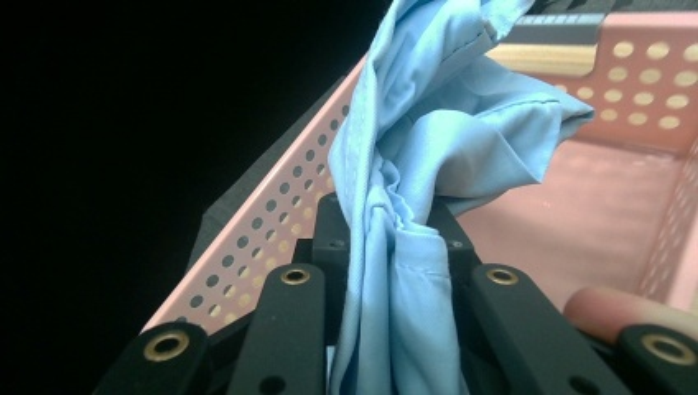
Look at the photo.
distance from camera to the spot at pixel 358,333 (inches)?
Around 3.0 inches.
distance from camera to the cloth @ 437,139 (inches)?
Around 3.5 inches.
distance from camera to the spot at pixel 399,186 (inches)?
Around 3.6 inches.
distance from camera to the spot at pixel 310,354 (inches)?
Around 2.1 inches.
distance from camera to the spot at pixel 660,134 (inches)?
Around 8.4 inches.
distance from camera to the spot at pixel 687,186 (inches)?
Around 6.7 inches.
